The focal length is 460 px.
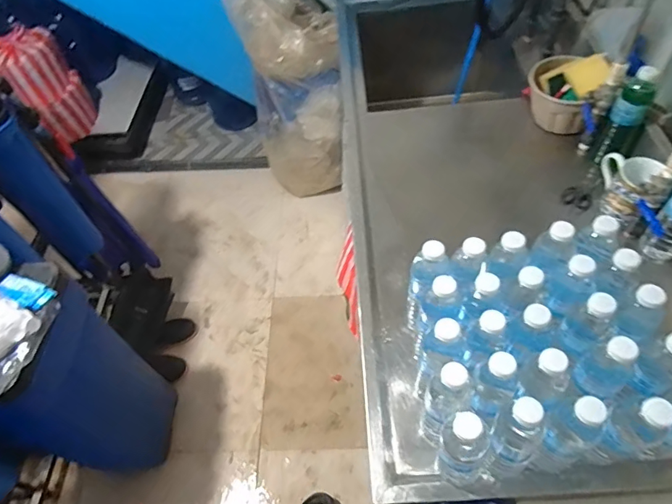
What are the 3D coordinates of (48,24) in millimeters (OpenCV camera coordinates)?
(-1272, -1005, 2067)

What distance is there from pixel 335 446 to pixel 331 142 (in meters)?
1.129

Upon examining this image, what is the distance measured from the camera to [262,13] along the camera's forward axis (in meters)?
1.496

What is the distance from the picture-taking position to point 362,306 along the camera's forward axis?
837mm

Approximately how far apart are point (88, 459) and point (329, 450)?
79.4 cm

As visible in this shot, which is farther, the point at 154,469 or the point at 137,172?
the point at 137,172

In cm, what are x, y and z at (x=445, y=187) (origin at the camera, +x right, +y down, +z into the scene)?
(26.4, -15.5, 111.0)

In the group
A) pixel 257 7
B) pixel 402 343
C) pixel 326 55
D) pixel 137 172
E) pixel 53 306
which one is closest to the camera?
pixel 402 343

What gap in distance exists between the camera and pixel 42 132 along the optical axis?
126.7 cm

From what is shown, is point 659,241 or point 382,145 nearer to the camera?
point 659,241

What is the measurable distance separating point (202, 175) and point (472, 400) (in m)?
1.909

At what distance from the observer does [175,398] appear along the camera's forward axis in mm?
1624

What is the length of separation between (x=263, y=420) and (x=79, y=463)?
0.600 metres

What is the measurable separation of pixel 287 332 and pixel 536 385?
1.222 m

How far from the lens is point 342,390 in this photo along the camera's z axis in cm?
160.5

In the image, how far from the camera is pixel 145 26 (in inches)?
75.19

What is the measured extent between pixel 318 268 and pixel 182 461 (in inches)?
33.32

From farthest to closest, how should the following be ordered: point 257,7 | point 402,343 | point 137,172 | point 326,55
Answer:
1. point 137,172
2. point 326,55
3. point 257,7
4. point 402,343

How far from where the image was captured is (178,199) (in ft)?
7.033

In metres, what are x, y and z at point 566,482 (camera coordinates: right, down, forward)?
(0.326, 0.327, 0.638)

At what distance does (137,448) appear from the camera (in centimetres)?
156.3

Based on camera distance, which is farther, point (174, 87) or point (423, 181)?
point (174, 87)

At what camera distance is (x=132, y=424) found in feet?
5.129
